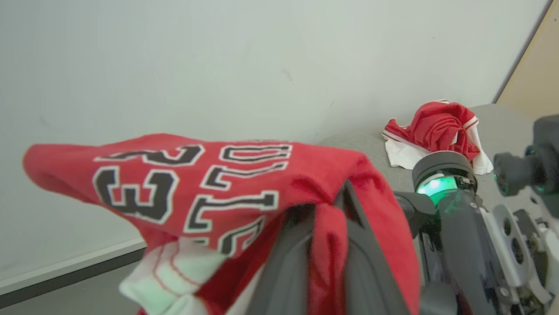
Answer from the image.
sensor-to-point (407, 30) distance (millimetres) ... 796
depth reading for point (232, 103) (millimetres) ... 626
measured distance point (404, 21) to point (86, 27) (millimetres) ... 735
